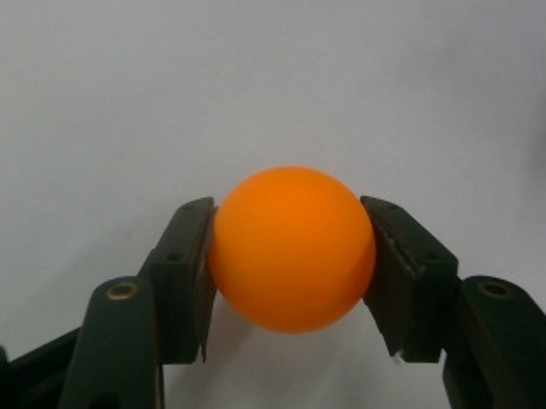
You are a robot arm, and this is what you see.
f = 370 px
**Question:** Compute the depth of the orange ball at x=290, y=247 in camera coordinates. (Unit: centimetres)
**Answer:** 6.2 centimetres, roughly.

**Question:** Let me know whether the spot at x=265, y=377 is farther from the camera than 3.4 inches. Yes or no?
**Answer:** yes

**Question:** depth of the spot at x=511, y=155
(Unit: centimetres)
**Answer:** I'd estimate 19.7 centimetres.

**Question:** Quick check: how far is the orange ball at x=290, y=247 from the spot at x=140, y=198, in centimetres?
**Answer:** Roughly 9.0 centimetres.

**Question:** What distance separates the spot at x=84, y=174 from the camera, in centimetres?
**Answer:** It's about 13.5 centimetres away.

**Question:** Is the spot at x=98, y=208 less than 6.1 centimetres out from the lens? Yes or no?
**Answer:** no

